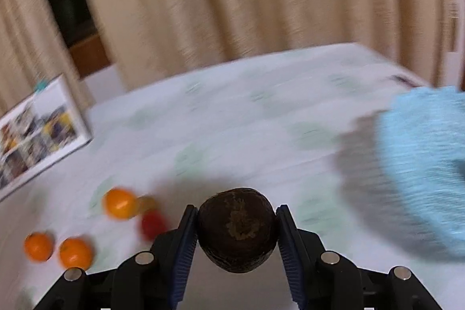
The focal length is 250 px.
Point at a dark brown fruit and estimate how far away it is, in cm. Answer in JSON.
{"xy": [236, 230], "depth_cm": 10.2}
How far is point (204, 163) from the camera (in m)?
0.287
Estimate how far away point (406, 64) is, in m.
0.715
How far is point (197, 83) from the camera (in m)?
0.466
